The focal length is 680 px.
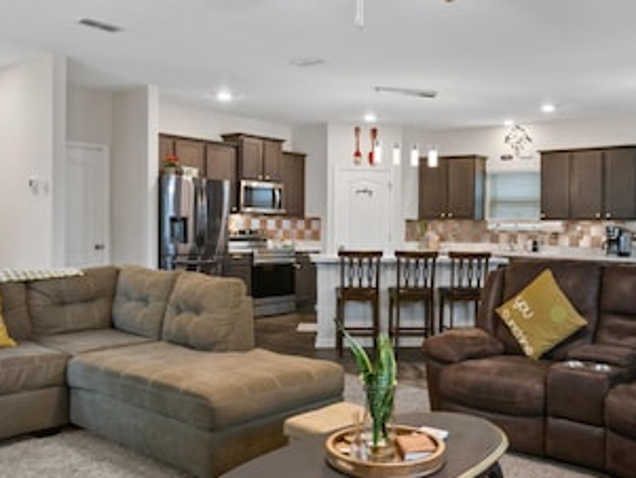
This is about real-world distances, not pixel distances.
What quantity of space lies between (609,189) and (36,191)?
6526mm

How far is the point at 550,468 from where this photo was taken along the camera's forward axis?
3607mm

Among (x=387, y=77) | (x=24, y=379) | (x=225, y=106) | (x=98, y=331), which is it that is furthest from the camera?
(x=225, y=106)

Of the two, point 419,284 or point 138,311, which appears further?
point 419,284

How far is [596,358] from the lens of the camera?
12.4 feet

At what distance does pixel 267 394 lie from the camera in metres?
3.62

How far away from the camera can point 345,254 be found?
6.55 m

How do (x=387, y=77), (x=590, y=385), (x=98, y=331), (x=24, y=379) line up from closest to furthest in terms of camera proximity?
(x=590, y=385), (x=24, y=379), (x=98, y=331), (x=387, y=77)

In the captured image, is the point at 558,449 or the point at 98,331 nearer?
the point at 558,449

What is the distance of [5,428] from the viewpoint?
4090 millimetres

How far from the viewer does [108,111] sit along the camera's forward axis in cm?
809

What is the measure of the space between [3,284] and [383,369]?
3.11 m

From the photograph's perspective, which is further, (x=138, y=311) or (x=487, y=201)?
(x=487, y=201)

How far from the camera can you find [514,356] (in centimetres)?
419

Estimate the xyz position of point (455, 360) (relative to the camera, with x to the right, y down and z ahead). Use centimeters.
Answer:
(82, 71, 404)

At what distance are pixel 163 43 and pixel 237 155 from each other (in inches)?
153

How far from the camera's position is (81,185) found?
793 cm

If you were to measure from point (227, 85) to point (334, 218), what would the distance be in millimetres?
3367

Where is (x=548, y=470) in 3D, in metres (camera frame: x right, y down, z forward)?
(1.21, 1.20, 3.58)

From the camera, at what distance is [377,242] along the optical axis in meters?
10.2

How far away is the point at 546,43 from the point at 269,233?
5.96 meters

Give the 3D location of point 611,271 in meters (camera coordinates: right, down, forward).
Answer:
(1.84, 0.20, 4.11)

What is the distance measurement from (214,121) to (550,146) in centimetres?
470
